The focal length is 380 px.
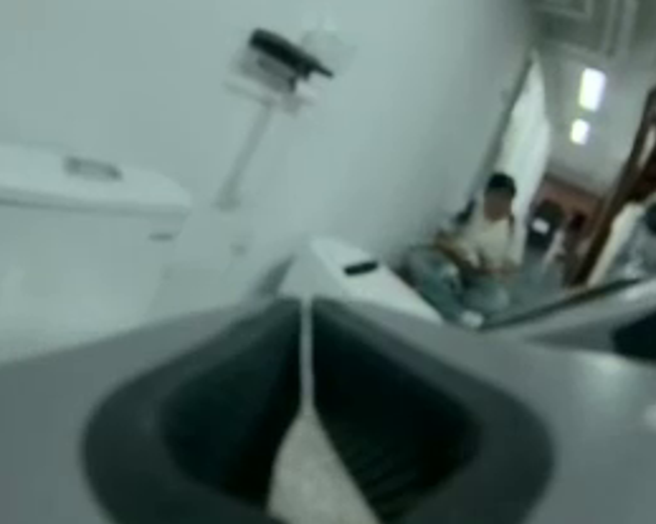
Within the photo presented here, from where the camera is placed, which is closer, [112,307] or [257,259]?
[112,307]

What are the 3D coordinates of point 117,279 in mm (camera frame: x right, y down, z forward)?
(-343, 47, 606)

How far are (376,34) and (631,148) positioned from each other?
373.3 centimetres

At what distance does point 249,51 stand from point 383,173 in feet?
3.695

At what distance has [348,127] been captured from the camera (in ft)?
4.790

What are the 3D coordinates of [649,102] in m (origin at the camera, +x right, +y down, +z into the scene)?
(3.510, -1.384, 3.208)

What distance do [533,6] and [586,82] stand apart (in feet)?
5.709

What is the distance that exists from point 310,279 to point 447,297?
124.5 cm

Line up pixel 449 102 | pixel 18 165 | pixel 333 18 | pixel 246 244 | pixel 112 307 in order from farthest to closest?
pixel 449 102 > pixel 246 244 > pixel 333 18 > pixel 112 307 > pixel 18 165

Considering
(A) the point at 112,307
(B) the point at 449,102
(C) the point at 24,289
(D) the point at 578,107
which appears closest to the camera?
(C) the point at 24,289

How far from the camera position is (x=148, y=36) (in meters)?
0.680

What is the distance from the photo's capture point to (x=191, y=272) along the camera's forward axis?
4.118 ft

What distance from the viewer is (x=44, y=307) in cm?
52.5

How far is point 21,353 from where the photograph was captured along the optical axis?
1.760 feet

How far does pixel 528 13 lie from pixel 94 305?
354.8 cm

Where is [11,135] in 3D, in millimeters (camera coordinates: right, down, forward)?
(-642, -203, 605)

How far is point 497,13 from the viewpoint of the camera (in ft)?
6.708

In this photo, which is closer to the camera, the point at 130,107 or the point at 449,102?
the point at 130,107

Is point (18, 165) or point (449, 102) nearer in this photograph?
point (18, 165)

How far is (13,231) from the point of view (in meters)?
0.416

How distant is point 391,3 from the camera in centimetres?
122.2

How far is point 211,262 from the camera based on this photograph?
51.13 inches

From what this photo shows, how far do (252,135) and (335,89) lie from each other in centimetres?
39.2
